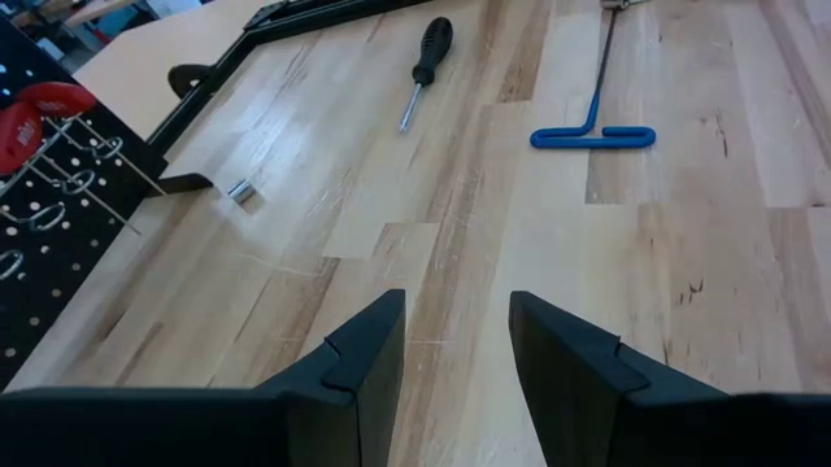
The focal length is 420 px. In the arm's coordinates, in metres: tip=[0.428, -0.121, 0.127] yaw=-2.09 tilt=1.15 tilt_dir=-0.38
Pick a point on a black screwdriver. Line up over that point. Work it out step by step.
Black screwdriver: pixel (426, 65)
Going straight down, the gripper lands at: (522, 453)
Error right in the image: about -0.027 m
Error up in the image: about 0.327 m
Image right, in the arm's axes = (cos(yaw), sin(yaw)) = (cos(-2.09), sin(-2.09)) = (-0.496, -0.868)
Image up, in the arm's axes = (-sin(yaw), cos(yaw)) = (0.868, -0.496)
Move = error right * image right + error up * image up = -0.027 * (-0.496, -0.868) + 0.327 * (0.868, -0.496) = (0.297, -0.139) m
Goal = tip + move = (0.428, -0.121) + (0.297, -0.139) = (0.725, -0.260) m
Length of the move = sqrt(0.297^2 + (-0.139)^2) = 0.328 m
Already lined up (within 0.02 m)? 0.328 >= 0.02, so no
